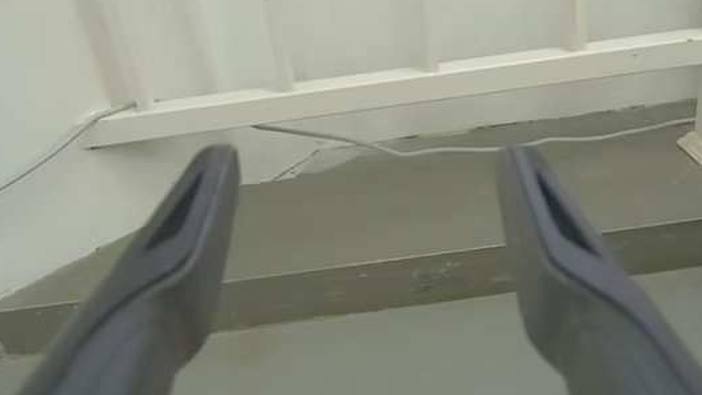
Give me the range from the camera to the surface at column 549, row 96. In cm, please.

109.3 centimeters

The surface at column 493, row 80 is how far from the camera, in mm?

830 millimeters

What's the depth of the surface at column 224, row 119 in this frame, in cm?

84.4 centimeters

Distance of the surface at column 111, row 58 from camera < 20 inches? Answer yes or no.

no

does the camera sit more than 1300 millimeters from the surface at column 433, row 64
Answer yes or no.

no

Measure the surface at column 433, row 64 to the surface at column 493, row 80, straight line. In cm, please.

8.1 centimeters

